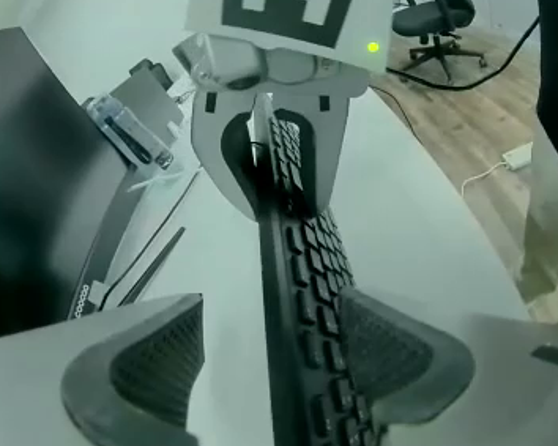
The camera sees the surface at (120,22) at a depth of 2036 millimeters.
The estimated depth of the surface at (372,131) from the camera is 327 millimeters.
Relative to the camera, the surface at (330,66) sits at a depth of 113 millimeters.
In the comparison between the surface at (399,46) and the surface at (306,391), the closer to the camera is the surface at (306,391).
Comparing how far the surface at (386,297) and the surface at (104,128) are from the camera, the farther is the surface at (104,128).
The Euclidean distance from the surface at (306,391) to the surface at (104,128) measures 530 millimeters.
